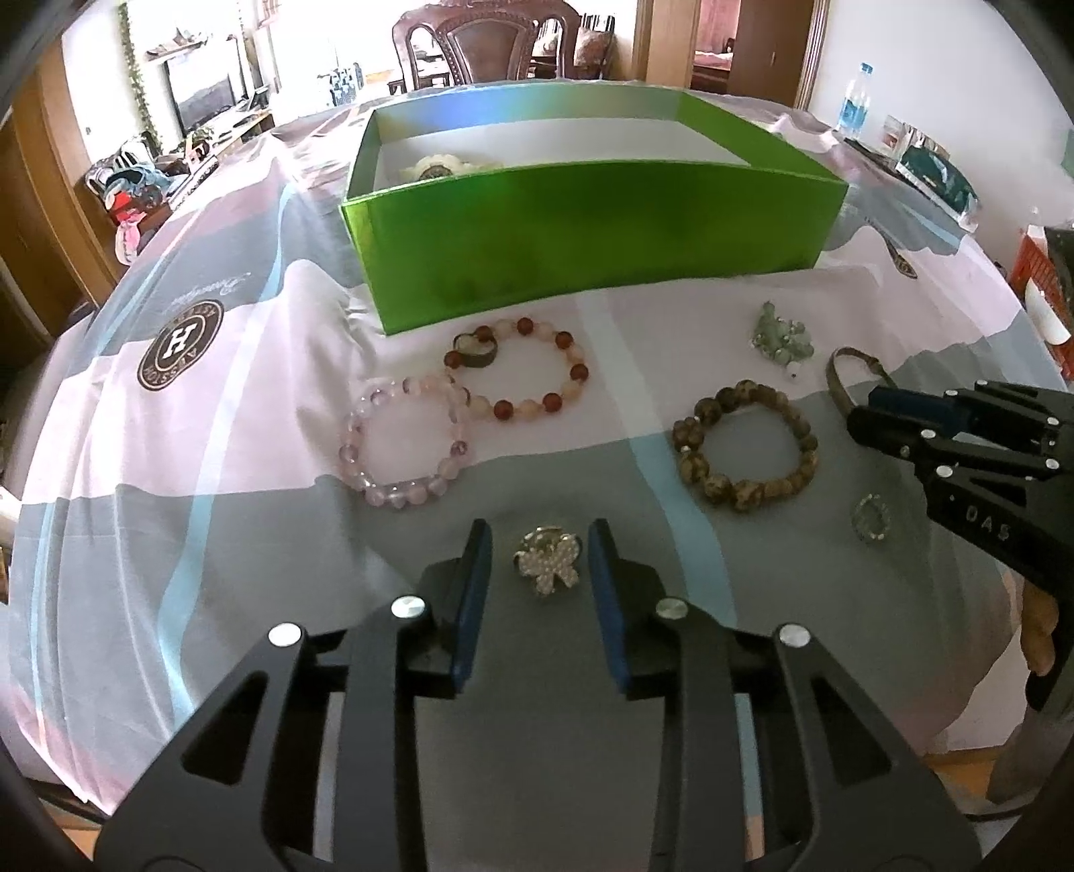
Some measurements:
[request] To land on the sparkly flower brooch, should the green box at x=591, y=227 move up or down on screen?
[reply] down
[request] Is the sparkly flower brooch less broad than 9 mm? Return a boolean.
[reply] false
